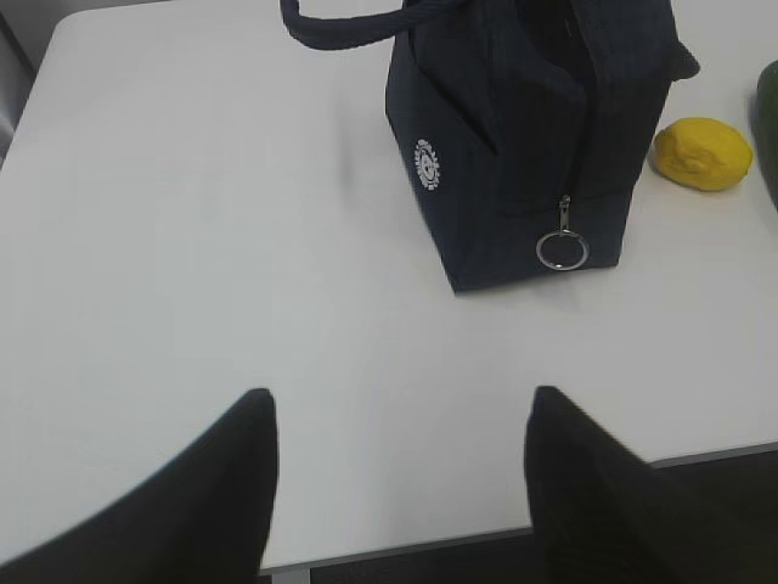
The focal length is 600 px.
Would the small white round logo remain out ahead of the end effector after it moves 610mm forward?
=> No.
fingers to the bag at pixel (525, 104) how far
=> Around 228mm.
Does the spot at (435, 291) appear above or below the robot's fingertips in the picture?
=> Above.
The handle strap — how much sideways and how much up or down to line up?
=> Left: 43mm; up: 76mm.
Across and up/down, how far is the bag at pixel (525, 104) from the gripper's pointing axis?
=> Right: 66mm; up: 43mm.
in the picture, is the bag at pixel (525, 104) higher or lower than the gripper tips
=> Higher.
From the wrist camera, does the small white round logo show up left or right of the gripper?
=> Right.
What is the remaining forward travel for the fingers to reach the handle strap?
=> Around 254mm.
